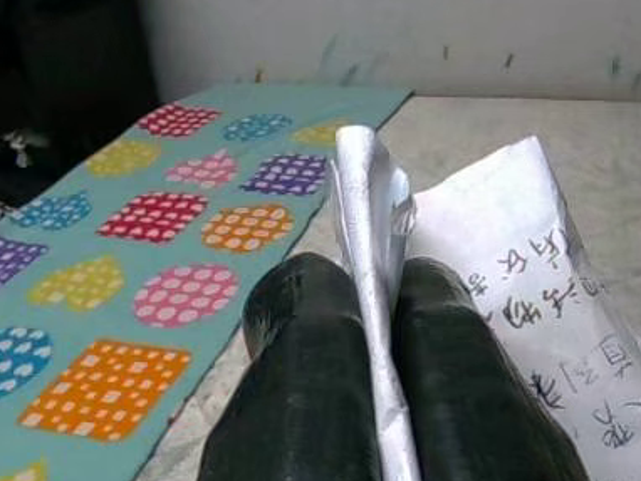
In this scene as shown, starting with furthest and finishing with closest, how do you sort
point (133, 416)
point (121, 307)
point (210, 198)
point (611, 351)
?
point (210, 198) > point (121, 307) > point (133, 416) > point (611, 351)

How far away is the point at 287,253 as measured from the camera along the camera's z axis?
2.916 ft

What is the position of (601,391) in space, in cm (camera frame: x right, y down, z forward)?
(4.4, 2.4, 10.7)

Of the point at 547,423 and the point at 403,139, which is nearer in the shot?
the point at 547,423

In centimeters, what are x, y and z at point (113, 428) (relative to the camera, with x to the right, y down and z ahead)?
(-19.7, 17.8, 63.8)

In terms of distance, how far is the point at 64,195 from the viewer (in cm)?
108.0

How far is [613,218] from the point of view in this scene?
2.855 feet

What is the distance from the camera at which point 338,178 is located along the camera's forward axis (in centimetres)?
8.9

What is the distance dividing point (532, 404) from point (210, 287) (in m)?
0.778

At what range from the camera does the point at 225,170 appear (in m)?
1.106

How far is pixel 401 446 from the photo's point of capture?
62mm

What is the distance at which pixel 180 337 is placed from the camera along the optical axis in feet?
2.457

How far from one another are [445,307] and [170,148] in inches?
46.05

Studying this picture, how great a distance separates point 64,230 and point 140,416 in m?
0.434

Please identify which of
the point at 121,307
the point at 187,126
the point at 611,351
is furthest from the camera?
the point at 187,126

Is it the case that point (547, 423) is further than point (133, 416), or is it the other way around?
point (133, 416)

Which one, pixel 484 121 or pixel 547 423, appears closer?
pixel 547 423

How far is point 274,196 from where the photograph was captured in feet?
3.328

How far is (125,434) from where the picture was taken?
62.7cm

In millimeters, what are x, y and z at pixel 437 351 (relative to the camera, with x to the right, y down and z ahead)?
(12, 12, 71)

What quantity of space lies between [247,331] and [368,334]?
2.0 cm

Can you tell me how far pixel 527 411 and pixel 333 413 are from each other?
0.76 inches
